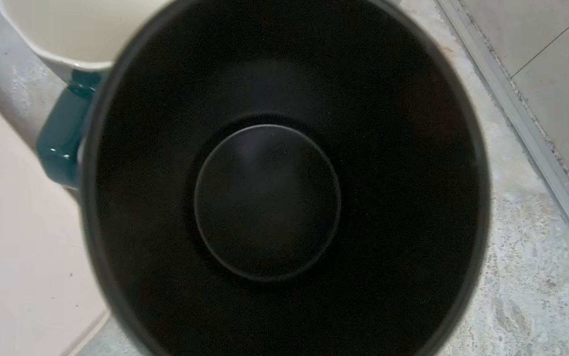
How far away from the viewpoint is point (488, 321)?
0.202 metres

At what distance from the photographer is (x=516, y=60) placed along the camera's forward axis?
29.5 centimetres

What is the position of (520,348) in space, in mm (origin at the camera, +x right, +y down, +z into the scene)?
(152, 102, 198)

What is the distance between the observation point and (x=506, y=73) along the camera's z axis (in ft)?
1.008

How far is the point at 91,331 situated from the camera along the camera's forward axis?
189 mm

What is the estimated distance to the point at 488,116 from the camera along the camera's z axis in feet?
0.798

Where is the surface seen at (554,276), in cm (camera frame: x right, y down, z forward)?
(18.5, 6.3, 21.2)

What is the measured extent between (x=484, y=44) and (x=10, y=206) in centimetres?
41.7

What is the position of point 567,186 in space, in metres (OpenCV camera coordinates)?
(0.250, 0.008, 0.275)

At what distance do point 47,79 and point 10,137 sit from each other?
0.154 feet

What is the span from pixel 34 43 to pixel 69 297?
143 mm

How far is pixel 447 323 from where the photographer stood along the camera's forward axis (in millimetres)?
60

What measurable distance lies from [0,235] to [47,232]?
0.029m

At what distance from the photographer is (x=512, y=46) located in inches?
11.64

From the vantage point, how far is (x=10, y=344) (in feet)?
0.618

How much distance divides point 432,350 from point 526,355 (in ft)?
0.663

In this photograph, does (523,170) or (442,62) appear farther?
(523,170)

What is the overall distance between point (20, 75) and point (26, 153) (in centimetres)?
6.2

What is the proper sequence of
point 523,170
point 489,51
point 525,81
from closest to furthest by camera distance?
point 523,170 → point 525,81 → point 489,51

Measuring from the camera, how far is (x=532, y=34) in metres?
0.275

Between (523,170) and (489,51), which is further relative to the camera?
(489,51)

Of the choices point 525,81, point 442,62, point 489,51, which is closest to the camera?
point 442,62
